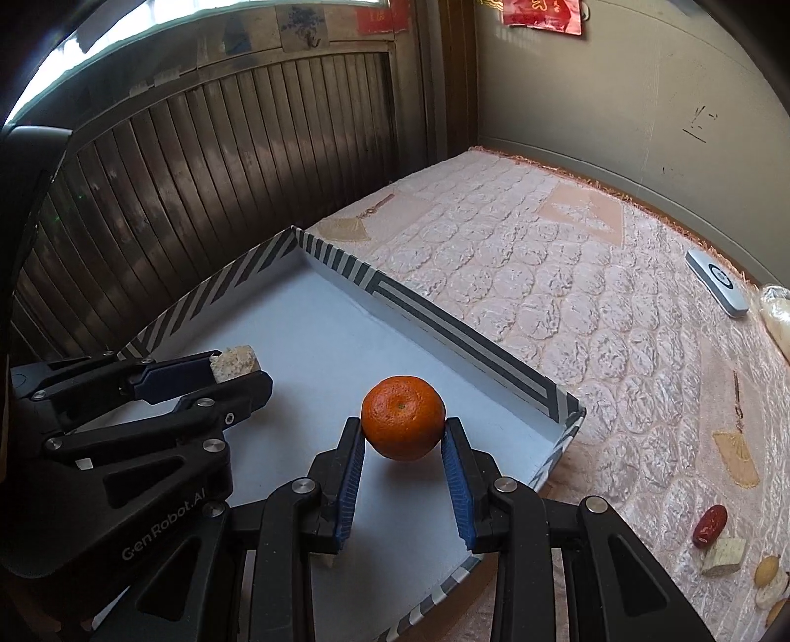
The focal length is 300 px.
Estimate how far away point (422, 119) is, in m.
0.46
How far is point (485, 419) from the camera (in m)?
0.14
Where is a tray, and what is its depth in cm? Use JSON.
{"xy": [327, 324], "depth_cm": 19.1}
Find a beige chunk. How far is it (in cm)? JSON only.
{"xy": [237, 362], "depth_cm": 13.9}
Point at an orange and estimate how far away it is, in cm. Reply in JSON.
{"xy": [401, 411], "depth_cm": 11.0}
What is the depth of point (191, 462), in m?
0.07
